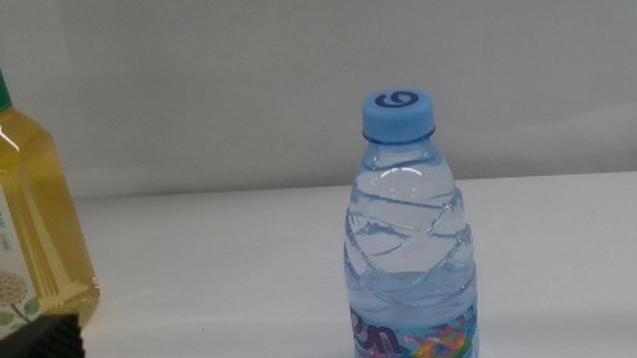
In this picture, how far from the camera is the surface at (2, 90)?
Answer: approx. 394 mm
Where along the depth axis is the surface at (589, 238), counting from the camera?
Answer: approx. 481 mm
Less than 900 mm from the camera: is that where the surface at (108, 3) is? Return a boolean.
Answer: true
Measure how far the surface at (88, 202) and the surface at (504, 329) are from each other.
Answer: approx. 389 mm
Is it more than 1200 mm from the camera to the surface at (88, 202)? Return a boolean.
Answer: false
